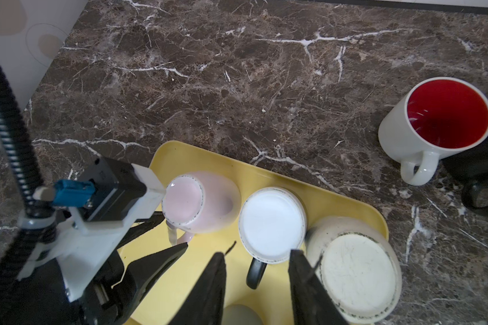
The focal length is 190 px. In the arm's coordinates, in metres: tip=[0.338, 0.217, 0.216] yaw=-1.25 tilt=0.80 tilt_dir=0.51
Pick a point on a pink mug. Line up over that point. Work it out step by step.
Pink mug: at (201, 201)
Going straight down, the gripper lands at: (275, 239)
Error right in the picture: about -0.080 m
Error up in the picture: about 0.036 m
Picture right, in the arm's axes = (cos(yaw), sin(yaw)) = (cos(-1.25), sin(-1.25)) = (0.315, -0.949)
Picture up, in the arm's axes = (-sin(yaw), cos(yaw)) = (0.949, 0.315)
Move = error right * picture right + error up * picture up = -0.080 * (0.315, -0.949) + 0.036 * (0.949, 0.315) = (0.009, 0.087) m
Target = tip + move = (0.338, 0.217) + (0.009, 0.087) = (0.347, 0.304) m
Length of the move = sqrt(0.009^2 + 0.087^2) = 0.087 m
Lined up before the move (within 0.02 m)? 0.087 >= 0.02, so no
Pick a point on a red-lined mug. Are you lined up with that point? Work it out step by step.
Red-lined mug: at (438, 123)
Going straight down, the gripper lands at: (275, 239)
Error right in the picture: about 0.227 m
Error up in the picture: about 0.137 m
Picture right, in the arm's axes = (cos(yaw), sin(yaw)) = (cos(-1.25), sin(-1.25)) = (0.315, -0.949)
Picture up, in the arm's axes = (-sin(yaw), cos(yaw)) = (0.949, 0.315)
Move = error right * picture right + error up * picture up = 0.227 * (0.315, -0.949) + 0.137 * (0.949, 0.315) = (0.202, -0.172) m
Target = tip + move = (0.338, 0.217) + (0.202, -0.172) = (0.540, 0.045) m
Length of the move = sqrt(0.202^2 + (-0.172)^2) = 0.265 m
Lined up (within 0.02 m)? 0.265 >= 0.02, so no
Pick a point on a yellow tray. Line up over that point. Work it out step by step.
Yellow tray: at (178, 157)
Going straight down, the gripper lands at: (275, 239)
Error right in the picture: about -0.179 m
Error up in the picture: about 0.117 m
Picture right, in the arm's axes = (cos(yaw), sin(yaw)) = (cos(-1.25), sin(-1.25)) = (0.315, -0.949)
Picture up, in the arm's axes = (-sin(yaw), cos(yaw)) = (0.949, 0.315)
Move = error right * picture right + error up * picture up = -0.179 * (0.315, -0.949) + 0.117 * (0.949, 0.315) = (0.055, 0.207) m
Target = tip + move = (0.338, 0.217) + (0.055, 0.207) = (0.393, 0.424) m
Length of the move = sqrt(0.055^2 + 0.207^2) = 0.214 m
Lined up before the move (within 0.02 m)? 0.214 >= 0.02, so no
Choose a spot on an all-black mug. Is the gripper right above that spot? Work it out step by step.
All-black mug: at (476, 165)
Going straight down, the gripper lands at: (275, 239)
Error right in the picture: about 0.237 m
Error up in the picture: about 0.074 m
Picture right, in the arm's axes = (cos(yaw), sin(yaw)) = (cos(-1.25), sin(-1.25)) = (0.315, -0.949)
Picture up, in the arm's axes = (-sin(yaw), cos(yaw)) = (0.949, 0.315)
Move = error right * picture right + error up * picture up = 0.237 * (0.315, -0.949) + 0.074 * (0.949, 0.315) = (0.145, -0.202) m
Target = tip + move = (0.338, 0.217) + (0.145, -0.202) = (0.483, 0.015) m
Length of the move = sqrt(0.145^2 + (-0.202)^2) = 0.249 m
Lined up (within 0.02 m)? 0.249 >= 0.02, so no
